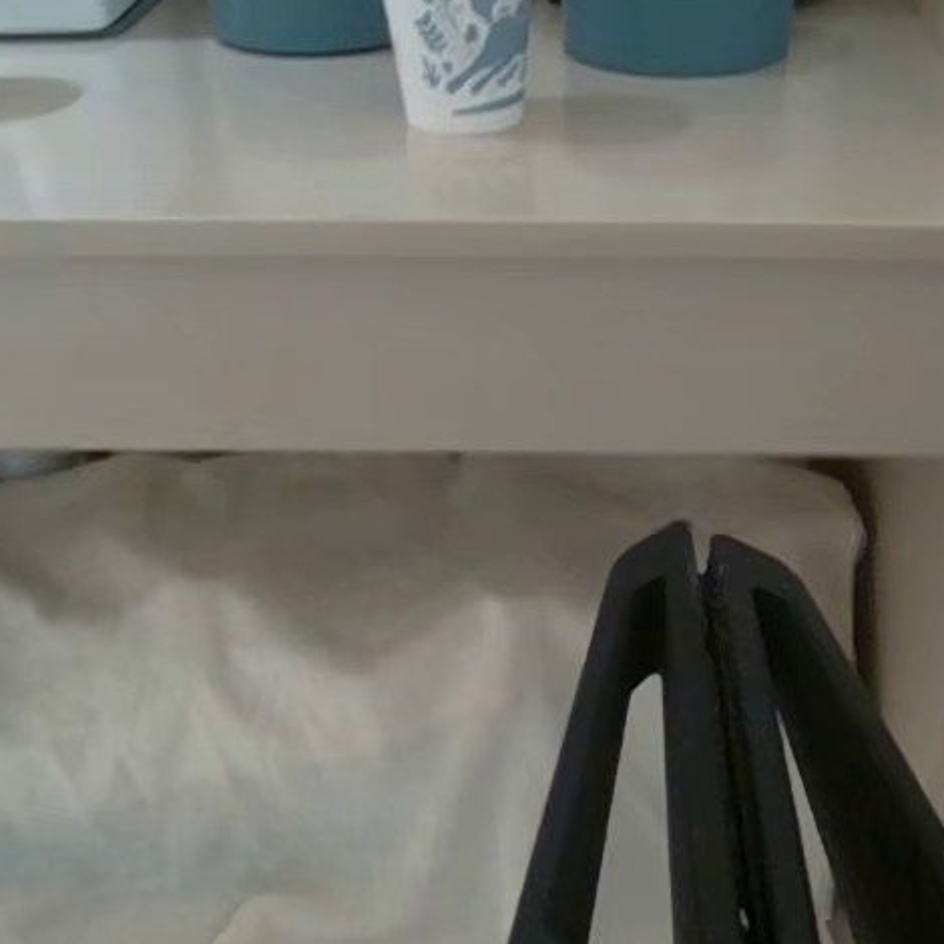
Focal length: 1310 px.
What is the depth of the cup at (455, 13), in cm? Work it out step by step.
Actual size ≈ 6.2 cm
Endpoints: (384, 13), (533, 13)
Size in the image = 533 - 384 = 149 px
Depth = focal length * actual size / size in the image = 1310 * 6.2 / 149 = 54.5 cm
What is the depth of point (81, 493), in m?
0.860
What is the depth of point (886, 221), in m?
0.493
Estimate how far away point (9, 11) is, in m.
0.684
